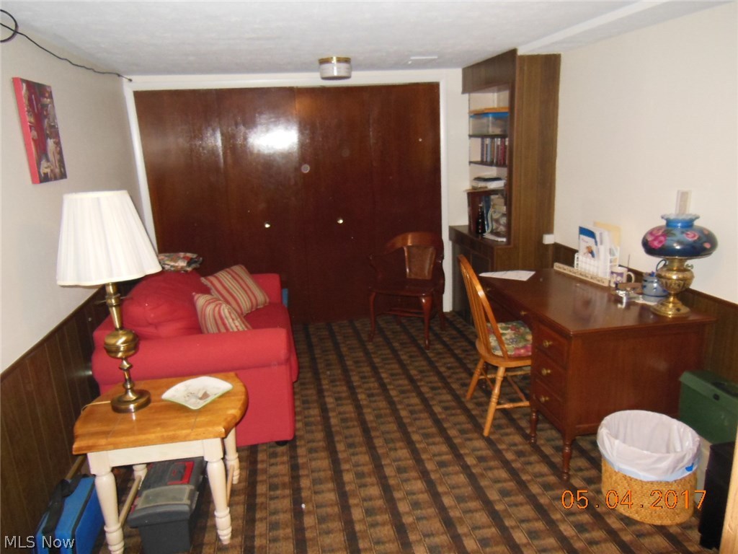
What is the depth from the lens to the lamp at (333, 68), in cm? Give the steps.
Edge pixels: (318, 68), (351, 68)
True size across the line of sight ≈ 23.3 cm
Size in the image = 351 - 318 = 33 px
Focal length ≈ 530 px
Depth = focal length × true size / size in the image = 530 × 23.3 / 33 = 374.2 cm
